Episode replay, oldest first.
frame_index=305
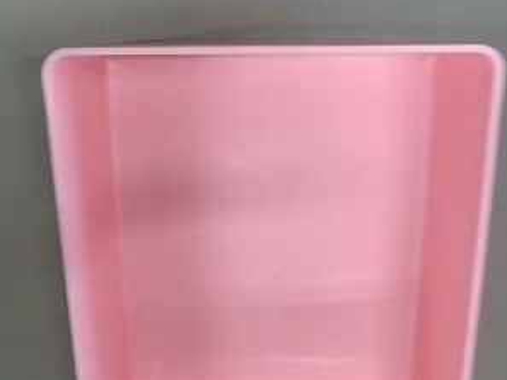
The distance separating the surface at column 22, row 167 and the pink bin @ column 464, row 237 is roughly 29.9 centimetres.
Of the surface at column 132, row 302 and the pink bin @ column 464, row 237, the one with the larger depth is the surface at column 132, row 302.
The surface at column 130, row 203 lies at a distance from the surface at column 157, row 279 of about 6.3 centimetres.
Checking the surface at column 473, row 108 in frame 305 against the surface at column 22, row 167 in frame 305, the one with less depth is the surface at column 473, row 108 in frame 305.
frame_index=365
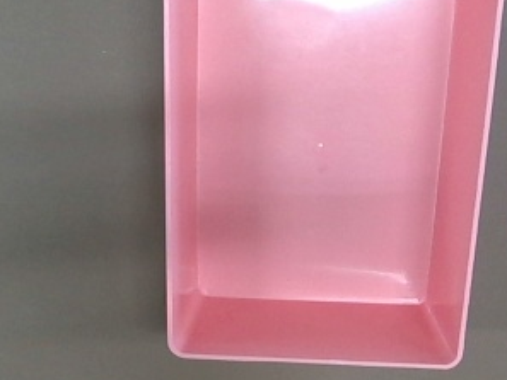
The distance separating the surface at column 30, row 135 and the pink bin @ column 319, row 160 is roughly 26.6 centimetres.
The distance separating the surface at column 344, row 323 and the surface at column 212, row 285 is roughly 13.1 centimetres.
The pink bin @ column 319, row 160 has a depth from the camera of 59.9 centimetres.
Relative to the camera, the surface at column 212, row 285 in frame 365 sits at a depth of 63.8 centimetres.
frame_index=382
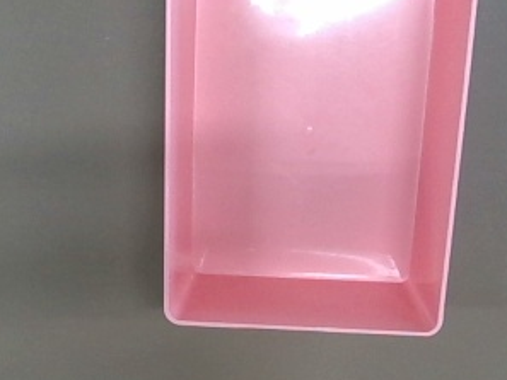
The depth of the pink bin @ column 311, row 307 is 60.8 centimetres.
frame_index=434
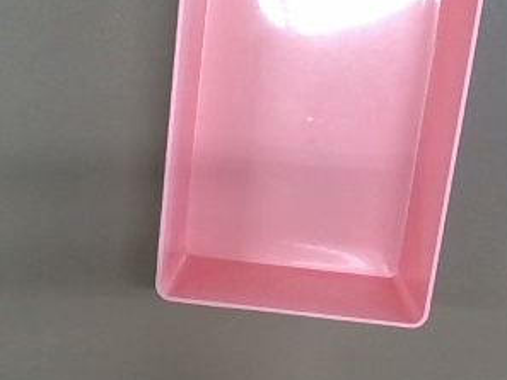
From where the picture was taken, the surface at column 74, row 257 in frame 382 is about 67.2 centimetres away.
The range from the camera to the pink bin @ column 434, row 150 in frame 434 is 59.1 centimetres.
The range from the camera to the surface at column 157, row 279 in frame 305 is 49.5 centimetres.
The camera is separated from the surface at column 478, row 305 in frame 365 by 62.7 centimetres.
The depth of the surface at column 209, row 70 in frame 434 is 63.9 centimetres.
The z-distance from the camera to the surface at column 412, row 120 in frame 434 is 63.8 centimetres.
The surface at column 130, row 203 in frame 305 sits 47.5 centimetres from the camera.
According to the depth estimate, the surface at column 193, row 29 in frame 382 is 60.5 centimetres from the camera.
